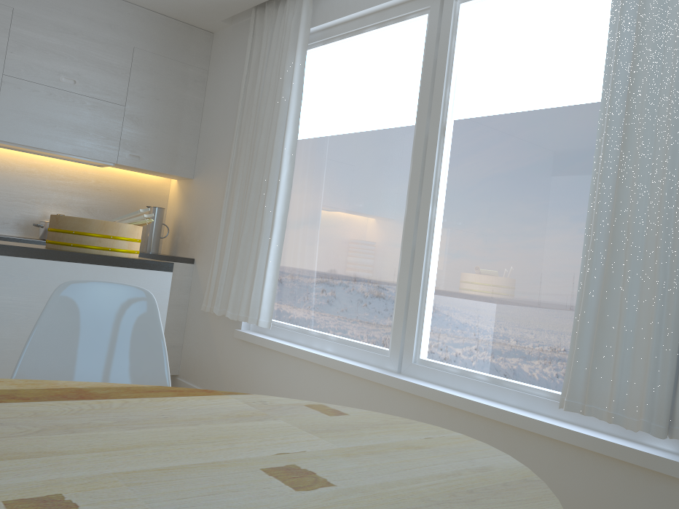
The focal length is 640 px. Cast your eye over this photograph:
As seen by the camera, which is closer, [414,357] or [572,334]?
[572,334]

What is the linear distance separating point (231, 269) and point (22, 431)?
325cm

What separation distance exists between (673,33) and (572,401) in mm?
1304

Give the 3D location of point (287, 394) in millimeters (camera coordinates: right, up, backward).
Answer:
(-296, -794, -3707)

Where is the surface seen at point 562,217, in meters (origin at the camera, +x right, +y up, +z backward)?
(0.90, 0.15, -2.60)

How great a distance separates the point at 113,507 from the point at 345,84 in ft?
10.9

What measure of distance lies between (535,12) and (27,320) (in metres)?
2.42

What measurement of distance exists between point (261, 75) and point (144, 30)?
3.55 feet

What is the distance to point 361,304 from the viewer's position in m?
3.45

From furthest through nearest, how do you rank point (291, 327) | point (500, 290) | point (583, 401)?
point (291, 327)
point (500, 290)
point (583, 401)

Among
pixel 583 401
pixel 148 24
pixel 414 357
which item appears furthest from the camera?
pixel 148 24

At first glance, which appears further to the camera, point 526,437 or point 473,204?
point 473,204

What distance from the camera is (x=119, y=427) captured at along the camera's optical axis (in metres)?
1.02

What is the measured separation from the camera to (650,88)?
2185mm

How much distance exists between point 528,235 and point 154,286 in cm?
157

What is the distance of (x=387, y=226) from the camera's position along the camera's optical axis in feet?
11.0

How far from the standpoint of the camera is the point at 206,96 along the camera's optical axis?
4.90m

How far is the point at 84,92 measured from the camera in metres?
4.34

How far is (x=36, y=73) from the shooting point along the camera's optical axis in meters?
4.14

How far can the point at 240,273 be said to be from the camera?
4.01 metres

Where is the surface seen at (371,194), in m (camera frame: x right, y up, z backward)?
(0.17, 0.32, -3.48)

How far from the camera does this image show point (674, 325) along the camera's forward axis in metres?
2.03

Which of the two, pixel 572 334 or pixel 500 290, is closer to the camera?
pixel 572 334
